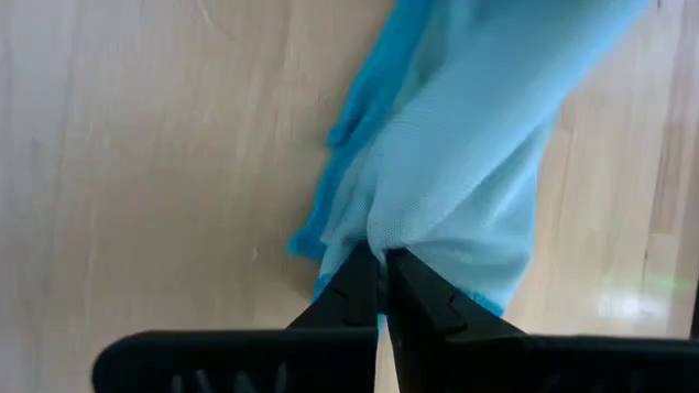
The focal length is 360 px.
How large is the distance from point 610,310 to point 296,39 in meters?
0.22

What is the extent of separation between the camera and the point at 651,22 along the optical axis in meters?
0.20

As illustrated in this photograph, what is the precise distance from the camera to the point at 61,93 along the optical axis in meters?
0.08

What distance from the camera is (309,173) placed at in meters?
0.10

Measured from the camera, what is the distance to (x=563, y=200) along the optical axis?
168 mm

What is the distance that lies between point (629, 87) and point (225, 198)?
0.22 m

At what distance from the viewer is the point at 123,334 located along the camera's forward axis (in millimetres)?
85

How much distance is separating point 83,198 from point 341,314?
0.06 metres

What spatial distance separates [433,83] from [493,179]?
4.2cm

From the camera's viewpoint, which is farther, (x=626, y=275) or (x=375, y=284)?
(x=626, y=275)

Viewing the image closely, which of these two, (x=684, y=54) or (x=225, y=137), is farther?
(x=684, y=54)

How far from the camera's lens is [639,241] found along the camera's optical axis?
21.0 cm

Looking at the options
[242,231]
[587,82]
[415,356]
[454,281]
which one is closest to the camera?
[415,356]

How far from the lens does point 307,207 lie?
10.6 cm

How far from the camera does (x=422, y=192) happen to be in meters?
0.11

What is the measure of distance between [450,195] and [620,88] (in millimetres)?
141

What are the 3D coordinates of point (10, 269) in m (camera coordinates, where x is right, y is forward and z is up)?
(-0.071, 0.074, -0.015)

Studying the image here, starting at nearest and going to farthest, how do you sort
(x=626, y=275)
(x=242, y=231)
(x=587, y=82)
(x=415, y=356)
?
(x=415, y=356) → (x=242, y=231) → (x=587, y=82) → (x=626, y=275)

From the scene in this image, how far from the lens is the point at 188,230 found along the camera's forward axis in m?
0.09

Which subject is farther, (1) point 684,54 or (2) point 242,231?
(1) point 684,54

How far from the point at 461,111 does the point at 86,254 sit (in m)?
0.11

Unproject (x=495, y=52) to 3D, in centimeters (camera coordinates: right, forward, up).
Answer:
(5.2, 12.7, 5.2)

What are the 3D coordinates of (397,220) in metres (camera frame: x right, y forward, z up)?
(0.015, 0.109, -0.007)
